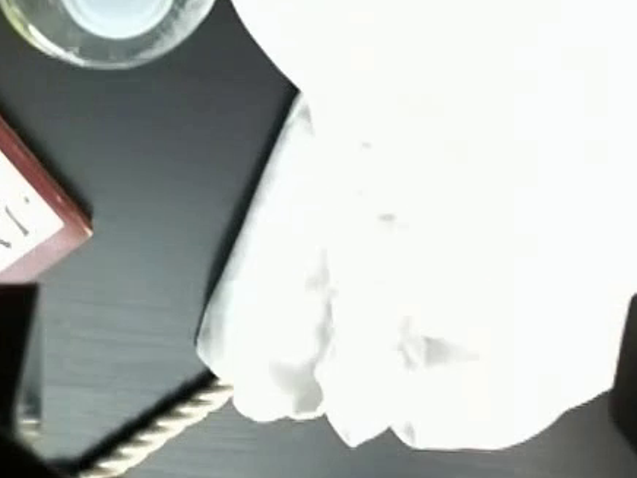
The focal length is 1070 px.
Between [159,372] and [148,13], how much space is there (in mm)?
286

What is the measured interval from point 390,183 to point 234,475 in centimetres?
18.3

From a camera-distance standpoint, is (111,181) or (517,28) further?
(111,181)

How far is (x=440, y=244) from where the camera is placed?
44.9 centimetres

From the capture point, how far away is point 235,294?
47.9cm

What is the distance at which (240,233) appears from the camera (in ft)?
1.565

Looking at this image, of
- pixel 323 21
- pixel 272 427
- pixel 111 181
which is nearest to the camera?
pixel 323 21

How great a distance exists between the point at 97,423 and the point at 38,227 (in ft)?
0.366

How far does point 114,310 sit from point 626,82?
233 millimetres

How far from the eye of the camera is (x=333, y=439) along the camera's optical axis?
21.36 inches

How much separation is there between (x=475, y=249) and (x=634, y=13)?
0.347 feet

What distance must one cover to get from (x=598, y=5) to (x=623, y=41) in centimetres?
1.7

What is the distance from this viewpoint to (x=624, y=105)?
16.74 inches

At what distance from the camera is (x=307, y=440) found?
0.540 metres

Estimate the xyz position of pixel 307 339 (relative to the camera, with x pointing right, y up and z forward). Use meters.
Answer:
(-0.006, -0.044, 0.481)

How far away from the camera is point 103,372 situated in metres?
0.497

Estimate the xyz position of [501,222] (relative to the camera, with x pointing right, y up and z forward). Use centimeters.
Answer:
(7.0, 0.7, 44.1)

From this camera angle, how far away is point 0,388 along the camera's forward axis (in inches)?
4.81

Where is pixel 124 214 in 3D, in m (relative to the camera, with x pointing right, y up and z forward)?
(-0.086, 0.011, 0.468)

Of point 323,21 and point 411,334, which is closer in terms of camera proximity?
point 323,21

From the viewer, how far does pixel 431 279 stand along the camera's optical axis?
17.97 inches

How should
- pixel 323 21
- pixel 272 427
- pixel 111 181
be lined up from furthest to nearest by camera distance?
pixel 272 427 → pixel 111 181 → pixel 323 21
